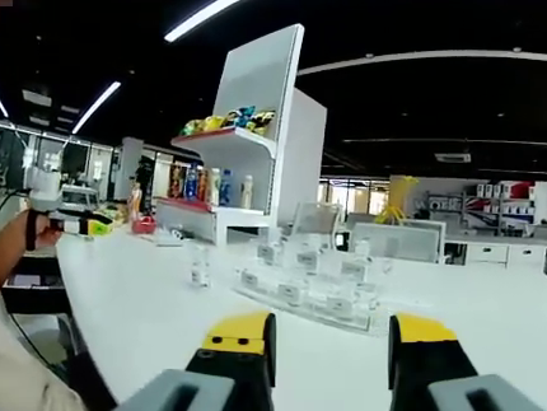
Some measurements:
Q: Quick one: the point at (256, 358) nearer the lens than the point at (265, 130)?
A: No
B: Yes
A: B
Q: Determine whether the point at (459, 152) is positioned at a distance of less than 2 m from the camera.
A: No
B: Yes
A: A
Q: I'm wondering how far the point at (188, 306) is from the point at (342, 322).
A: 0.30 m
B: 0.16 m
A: A
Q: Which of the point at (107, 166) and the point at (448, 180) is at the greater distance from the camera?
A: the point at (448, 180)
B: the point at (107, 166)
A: B
